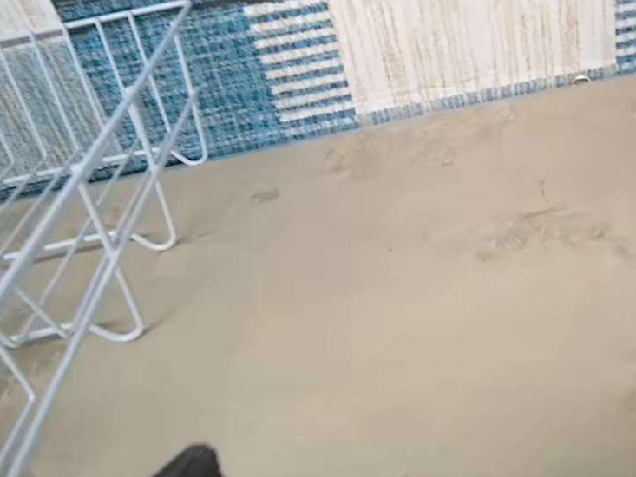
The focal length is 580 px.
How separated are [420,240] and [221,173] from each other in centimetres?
21.0

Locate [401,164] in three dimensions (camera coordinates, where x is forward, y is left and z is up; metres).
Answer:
(0.464, -0.066, 0.055)

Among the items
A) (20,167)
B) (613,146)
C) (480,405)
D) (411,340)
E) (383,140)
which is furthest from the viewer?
(20,167)

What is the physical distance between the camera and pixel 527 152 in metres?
0.424

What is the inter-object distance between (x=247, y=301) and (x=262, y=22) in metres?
0.245

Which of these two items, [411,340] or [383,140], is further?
[383,140]

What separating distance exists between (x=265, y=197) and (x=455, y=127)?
0.159 m

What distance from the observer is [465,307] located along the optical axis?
336 millimetres

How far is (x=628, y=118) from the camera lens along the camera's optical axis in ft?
1.364

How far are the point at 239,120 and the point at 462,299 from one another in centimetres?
31.6

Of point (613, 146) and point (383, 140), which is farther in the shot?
point (383, 140)

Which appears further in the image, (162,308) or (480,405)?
(162,308)

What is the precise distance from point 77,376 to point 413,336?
19.2 cm

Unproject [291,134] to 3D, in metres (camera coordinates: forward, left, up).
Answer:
(0.585, 0.021, 0.094)

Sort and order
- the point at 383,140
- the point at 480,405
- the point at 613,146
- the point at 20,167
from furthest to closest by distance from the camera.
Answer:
1. the point at 20,167
2. the point at 383,140
3. the point at 613,146
4. the point at 480,405

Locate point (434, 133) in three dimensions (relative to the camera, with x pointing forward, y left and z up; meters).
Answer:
(0.483, -0.096, 0.082)

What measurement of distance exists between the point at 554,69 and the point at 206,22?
311 millimetres

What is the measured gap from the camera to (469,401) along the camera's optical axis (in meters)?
0.293

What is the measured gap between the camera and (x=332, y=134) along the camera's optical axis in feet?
1.901

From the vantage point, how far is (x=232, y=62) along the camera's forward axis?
0.551 metres

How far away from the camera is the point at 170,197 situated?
0.526m

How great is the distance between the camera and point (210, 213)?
0.490 m

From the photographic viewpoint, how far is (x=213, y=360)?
14.73 inches
